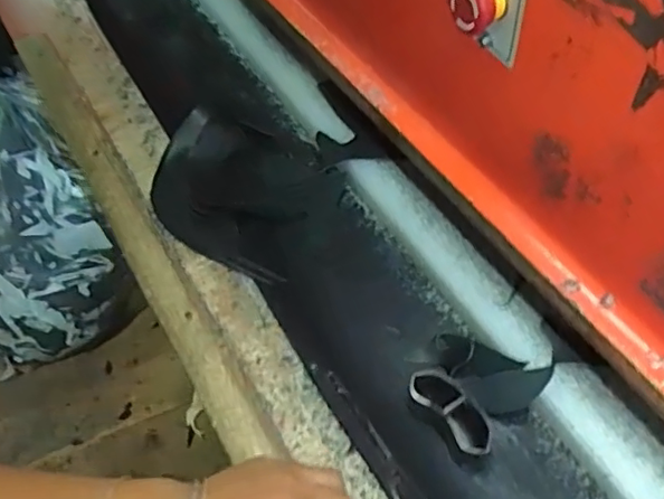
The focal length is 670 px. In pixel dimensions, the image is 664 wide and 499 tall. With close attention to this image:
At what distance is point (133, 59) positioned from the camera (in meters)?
0.878

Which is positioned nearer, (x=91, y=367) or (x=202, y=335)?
(x=202, y=335)

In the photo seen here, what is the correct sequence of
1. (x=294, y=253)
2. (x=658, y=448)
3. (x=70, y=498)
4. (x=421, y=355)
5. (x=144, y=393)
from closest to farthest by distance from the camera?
(x=70, y=498), (x=658, y=448), (x=421, y=355), (x=294, y=253), (x=144, y=393)

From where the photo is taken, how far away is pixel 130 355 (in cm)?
151.5

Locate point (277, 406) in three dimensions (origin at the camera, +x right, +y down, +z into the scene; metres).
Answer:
(-0.043, 0.126, 0.533)

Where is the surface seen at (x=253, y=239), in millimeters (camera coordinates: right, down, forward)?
(-76, -9, 639)

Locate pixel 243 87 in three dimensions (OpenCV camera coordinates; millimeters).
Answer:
(-103, -187, 770)

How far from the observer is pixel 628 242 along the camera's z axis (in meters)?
0.448

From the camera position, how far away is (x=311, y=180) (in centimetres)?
68.0

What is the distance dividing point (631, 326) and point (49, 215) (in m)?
1.134

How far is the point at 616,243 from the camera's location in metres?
0.461

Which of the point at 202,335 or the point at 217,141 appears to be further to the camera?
the point at 217,141

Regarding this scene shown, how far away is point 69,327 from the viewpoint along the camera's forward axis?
146.7cm

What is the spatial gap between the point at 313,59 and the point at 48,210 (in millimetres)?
799

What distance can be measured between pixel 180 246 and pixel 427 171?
240 millimetres

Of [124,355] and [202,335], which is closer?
[202,335]

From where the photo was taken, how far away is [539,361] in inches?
20.58

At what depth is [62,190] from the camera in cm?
127.8

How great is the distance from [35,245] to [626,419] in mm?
1185

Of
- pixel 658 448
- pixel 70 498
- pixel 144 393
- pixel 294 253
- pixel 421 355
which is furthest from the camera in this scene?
pixel 144 393

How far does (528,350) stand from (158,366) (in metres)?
1.117

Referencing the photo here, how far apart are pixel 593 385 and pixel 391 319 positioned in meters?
0.174

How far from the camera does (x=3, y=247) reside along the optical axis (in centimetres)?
135.9
